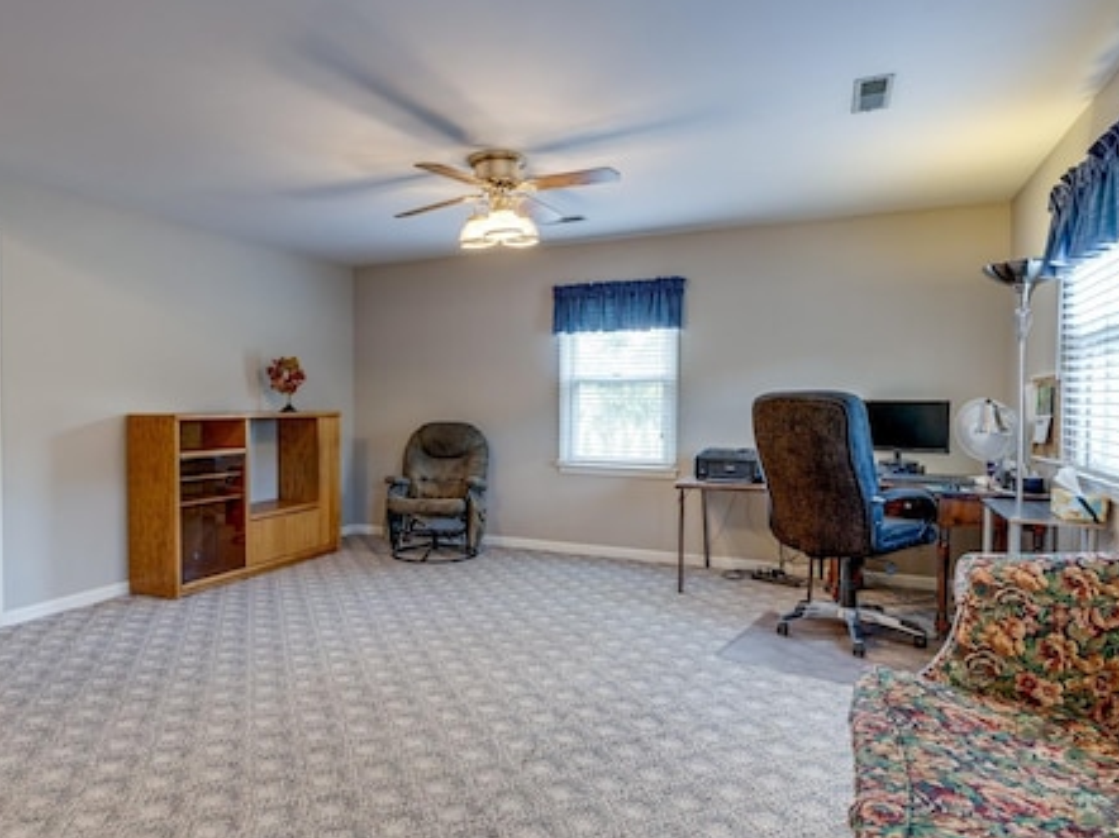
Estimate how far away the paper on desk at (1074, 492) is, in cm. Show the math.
Opposite edges: (1050, 498), (1109, 498)
True span ≈ 22.0 cm
Span in pixels = 1109 - 1050 = 59 px
Focal length ≈ 760 px
Depth = focal length · true span / span in pixels = 760 · 22.0 / 59 = 283.4 cm
